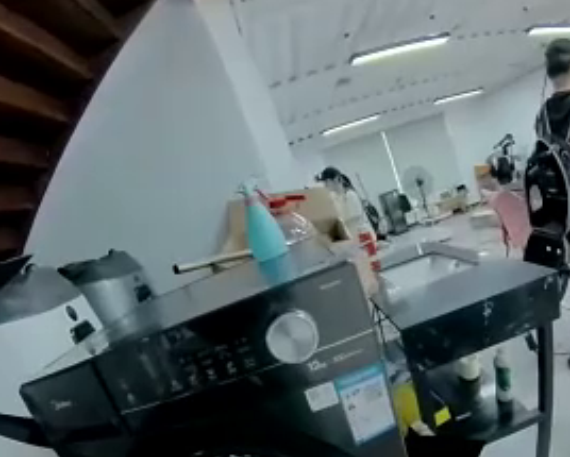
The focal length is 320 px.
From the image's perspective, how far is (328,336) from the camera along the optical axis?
38.4cm

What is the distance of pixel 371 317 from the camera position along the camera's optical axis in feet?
1.287

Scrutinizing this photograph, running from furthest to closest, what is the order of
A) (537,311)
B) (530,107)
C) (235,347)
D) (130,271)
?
(530,107)
(130,271)
(537,311)
(235,347)

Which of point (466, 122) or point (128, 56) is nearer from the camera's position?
point (128, 56)

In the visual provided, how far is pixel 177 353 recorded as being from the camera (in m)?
0.379

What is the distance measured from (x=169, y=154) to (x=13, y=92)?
2.815 ft

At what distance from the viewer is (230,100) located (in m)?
1.886

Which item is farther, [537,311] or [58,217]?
[58,217]

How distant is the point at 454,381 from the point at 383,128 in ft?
18.030

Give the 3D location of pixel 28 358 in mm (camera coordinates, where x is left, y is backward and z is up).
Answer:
(630, -601, -275)

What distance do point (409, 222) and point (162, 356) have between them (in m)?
6.009

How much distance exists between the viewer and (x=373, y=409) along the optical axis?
383 mm

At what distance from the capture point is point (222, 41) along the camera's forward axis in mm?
2016

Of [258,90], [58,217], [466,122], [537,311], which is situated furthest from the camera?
[466,122]

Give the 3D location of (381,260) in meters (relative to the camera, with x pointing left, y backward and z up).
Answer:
(-0.489, -1.603, -0.147)

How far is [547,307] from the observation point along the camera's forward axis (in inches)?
30.76

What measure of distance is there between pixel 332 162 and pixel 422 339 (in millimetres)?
5399

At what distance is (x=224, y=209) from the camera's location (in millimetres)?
1876

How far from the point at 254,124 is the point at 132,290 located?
1.203 m

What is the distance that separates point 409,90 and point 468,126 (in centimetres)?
130.0

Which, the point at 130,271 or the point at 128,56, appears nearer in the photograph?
the point at 130,271

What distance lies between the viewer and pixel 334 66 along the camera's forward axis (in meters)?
4.313

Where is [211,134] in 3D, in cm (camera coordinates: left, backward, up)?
(40.9, -186.2, 54.5)
